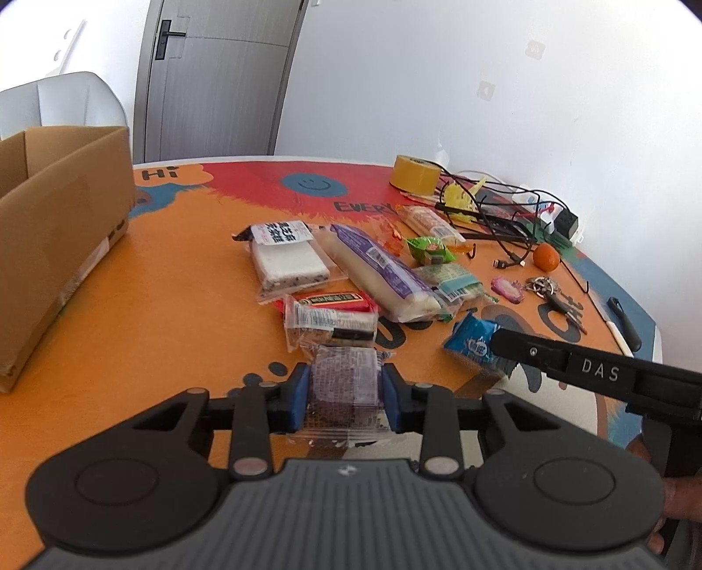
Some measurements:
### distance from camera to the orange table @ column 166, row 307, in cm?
20.4 centimeters

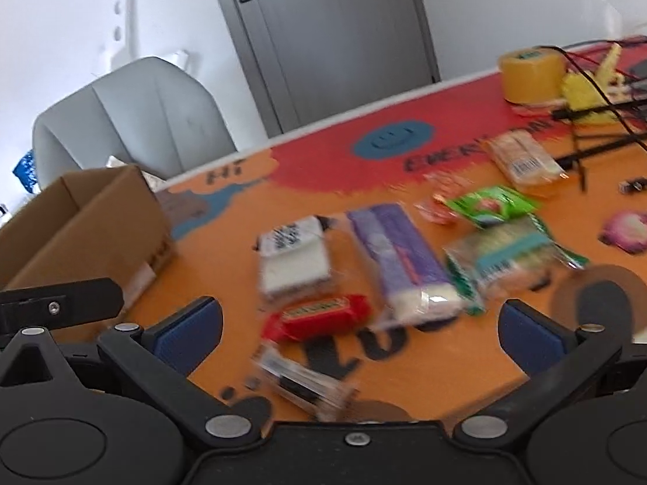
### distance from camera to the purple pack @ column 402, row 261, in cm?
26.7 centimeters

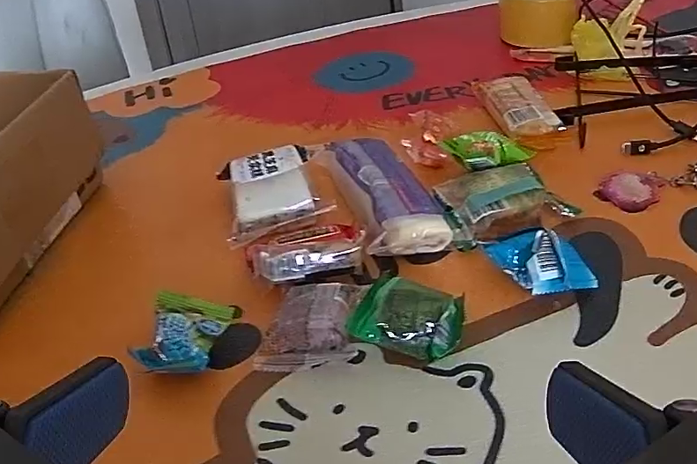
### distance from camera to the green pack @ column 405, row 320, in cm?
31.9 centimeters

